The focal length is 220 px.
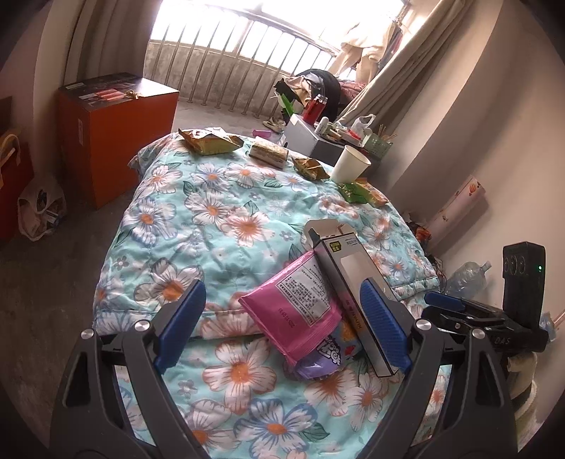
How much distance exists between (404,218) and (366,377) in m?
1.640

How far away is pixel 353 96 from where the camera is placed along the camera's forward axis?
140.6 cm

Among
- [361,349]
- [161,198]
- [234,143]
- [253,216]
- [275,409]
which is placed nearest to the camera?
[275,409]

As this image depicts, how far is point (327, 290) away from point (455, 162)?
1.898 m

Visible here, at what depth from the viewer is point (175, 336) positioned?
73 mm

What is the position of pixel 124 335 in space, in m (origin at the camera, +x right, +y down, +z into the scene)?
(-0.064, 0.044, 0.061)

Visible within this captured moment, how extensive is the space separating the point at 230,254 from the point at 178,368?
131 millimetres

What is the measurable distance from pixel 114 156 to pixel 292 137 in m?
0.949

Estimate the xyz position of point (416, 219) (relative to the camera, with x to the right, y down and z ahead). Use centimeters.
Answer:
(113.5, -4.8, 162.1)

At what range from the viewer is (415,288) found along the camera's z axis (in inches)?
13.24

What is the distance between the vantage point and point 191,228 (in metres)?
0.230

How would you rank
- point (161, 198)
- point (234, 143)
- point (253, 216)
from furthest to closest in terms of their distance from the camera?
point (234, 143), point (253, 216), point (161, 198)

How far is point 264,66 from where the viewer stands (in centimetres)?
171.4

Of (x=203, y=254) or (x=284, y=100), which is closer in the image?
(x=203, y=254)

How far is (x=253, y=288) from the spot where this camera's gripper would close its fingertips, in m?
0.094

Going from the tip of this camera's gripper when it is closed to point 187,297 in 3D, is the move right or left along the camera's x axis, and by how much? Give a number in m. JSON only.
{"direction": "left", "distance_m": 0.046}

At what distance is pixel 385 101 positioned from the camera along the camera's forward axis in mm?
1221

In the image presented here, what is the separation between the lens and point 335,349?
0.197 m

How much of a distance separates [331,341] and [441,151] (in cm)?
162.1

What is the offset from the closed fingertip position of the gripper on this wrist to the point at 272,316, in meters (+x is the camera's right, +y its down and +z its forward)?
(-0.010, 0.048, 0.053)

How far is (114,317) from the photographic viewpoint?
131 mm

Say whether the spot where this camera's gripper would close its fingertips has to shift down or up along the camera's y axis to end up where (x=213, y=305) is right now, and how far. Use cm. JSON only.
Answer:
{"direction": "down", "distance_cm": 4.1}

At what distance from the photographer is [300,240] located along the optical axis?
0.284m

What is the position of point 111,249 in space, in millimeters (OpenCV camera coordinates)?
(-187, 27, 178)

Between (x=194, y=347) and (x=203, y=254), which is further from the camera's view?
(x=203, y=254)

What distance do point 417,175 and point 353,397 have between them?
5.122 feet

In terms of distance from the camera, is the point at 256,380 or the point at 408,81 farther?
the point at 408,81
